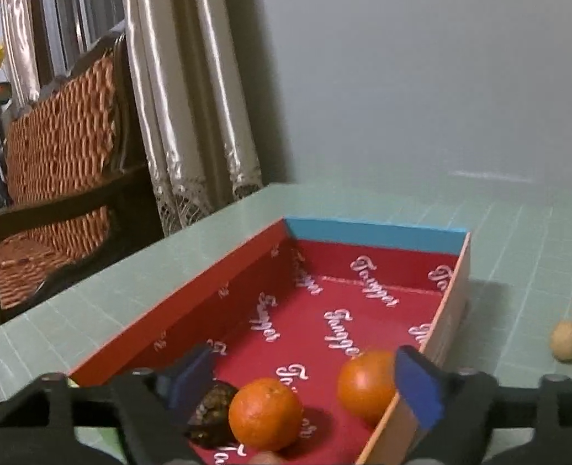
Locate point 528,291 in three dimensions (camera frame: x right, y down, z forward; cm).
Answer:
(19.8, 4.6, 29.4)

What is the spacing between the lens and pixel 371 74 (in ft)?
1.935

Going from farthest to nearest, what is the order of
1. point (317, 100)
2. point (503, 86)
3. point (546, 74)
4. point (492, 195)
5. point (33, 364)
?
point (317, 100), point (492, 195), point (503, 86), point (546, 74), point (33, 364)

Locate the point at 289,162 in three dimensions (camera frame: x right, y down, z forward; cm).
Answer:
(0.6, -13.1, 76.8)

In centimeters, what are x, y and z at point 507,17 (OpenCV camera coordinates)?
(27.6, -27.9, 41.9)

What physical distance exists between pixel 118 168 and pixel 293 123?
15.82 inches

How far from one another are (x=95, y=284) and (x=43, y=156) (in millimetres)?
1067

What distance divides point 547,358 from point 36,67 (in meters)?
2.092

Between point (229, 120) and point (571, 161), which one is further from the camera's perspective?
point (229, 120)

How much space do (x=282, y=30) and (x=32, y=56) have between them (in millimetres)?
1563

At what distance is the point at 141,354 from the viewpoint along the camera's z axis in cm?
24.5

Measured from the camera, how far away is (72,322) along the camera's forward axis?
374 millimetres

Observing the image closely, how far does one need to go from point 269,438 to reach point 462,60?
20.15 inches

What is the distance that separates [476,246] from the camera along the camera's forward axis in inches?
15.12

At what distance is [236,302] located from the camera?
0.323 metres

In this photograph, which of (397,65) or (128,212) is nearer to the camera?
(397,65)

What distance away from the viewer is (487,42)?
1.481 ft

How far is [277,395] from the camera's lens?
7.75 inches

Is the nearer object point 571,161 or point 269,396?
point 269,396

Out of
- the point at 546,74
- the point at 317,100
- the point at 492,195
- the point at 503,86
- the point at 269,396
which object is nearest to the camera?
the point at 269,396

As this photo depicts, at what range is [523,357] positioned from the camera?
229mm

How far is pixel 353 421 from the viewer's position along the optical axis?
21.3cm

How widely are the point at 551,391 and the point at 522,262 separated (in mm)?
309
